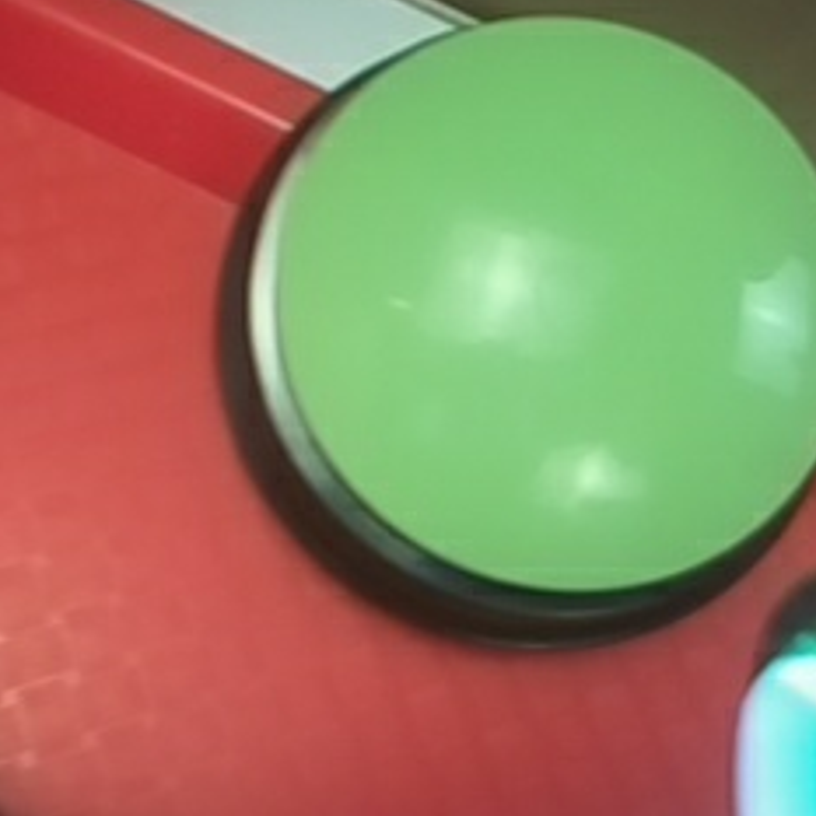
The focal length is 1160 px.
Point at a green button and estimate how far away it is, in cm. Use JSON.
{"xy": [555, 260], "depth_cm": 13.8}
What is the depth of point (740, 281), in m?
0.139
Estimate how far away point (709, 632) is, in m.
0.172
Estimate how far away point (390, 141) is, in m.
0.146
